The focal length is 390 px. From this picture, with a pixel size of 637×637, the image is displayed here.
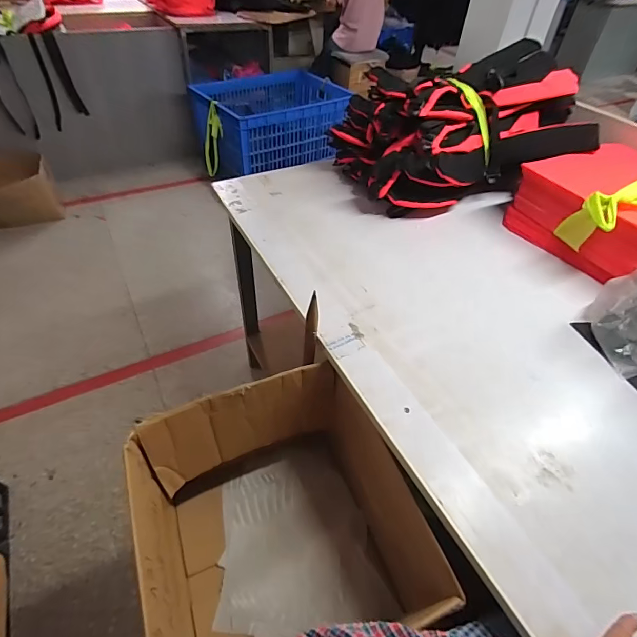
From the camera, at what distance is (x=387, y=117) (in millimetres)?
929

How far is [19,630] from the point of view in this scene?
95.6 cm

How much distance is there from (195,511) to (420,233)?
75.6 centimetres

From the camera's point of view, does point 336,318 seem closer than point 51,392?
Yes

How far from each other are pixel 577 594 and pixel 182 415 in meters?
0.55

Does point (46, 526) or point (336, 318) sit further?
point (46, 526)

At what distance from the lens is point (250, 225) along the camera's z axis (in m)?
0.91

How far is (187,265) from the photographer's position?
87.73 inches

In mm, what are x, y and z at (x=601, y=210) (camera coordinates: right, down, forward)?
(548, -210, 762)

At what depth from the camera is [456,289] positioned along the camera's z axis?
2.530ft

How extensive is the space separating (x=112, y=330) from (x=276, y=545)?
1.22 metres

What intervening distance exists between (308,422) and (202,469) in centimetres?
20.6

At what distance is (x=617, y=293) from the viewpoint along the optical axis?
0.72 metres

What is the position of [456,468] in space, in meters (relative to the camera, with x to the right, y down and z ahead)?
(0.184, 0.200, 0.526)

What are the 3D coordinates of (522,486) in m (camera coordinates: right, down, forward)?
(0.264, 0.218, 0.510)

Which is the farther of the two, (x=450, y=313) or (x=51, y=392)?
(x=51, y=392)

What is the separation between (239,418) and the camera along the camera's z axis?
2.159 ft

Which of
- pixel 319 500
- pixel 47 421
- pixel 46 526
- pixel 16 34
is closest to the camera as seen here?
pixel 319 500

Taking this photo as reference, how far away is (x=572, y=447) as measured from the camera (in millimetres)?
559

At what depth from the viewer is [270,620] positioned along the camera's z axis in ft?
2.12

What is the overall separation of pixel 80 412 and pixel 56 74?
78.82 inches

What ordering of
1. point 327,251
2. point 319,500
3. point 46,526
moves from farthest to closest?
1. point 46,526
2. point 327,251
3. point 319,500

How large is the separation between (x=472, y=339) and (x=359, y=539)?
41.7 centimetres
